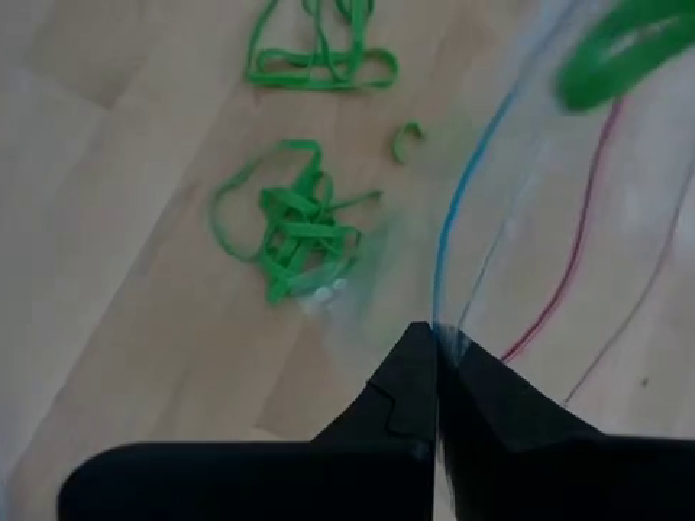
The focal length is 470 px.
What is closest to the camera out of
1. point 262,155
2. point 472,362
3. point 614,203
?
point 472,362

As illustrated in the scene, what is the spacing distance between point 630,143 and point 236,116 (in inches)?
10.16

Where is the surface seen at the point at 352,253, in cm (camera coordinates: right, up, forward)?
(0.3, 0.3, 25.5)

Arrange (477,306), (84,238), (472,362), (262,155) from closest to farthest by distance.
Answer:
(472,362) < (84,238) < (262,155) < (477,306)

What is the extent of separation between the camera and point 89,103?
0.23 metres

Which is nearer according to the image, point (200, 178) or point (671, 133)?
point (200, 178)

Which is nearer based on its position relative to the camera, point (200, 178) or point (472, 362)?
point (472, 362)

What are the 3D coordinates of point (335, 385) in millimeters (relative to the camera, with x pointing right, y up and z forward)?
(-6, -66, 248)

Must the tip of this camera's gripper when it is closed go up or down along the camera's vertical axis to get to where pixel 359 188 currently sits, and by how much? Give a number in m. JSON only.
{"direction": "up", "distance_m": 0.058}

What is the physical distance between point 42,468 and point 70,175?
130 mm

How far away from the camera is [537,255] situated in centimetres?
28.4

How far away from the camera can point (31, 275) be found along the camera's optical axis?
0.718ft

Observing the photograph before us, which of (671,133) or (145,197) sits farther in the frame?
(671,133)

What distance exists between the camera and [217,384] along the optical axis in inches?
9.23

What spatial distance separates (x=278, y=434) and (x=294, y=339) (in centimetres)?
4.8

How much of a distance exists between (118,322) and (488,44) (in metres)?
0.26

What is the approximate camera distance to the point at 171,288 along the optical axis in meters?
0.23

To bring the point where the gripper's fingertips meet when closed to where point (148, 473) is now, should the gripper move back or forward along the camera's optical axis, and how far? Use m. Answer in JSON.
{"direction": "back", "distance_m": 0.071}

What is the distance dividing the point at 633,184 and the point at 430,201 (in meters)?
0.15

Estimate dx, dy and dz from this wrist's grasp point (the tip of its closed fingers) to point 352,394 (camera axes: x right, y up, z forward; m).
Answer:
(-0.016, -0.052, 0.142)

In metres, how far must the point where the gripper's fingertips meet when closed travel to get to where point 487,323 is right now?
0.18

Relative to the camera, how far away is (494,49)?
0.937 feet

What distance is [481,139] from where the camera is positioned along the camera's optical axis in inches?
11.00

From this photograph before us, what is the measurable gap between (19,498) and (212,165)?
0.17 metres

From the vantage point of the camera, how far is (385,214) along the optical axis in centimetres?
26.2

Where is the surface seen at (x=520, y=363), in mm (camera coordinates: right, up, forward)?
(105, -62, 276)

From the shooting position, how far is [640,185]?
307 mm
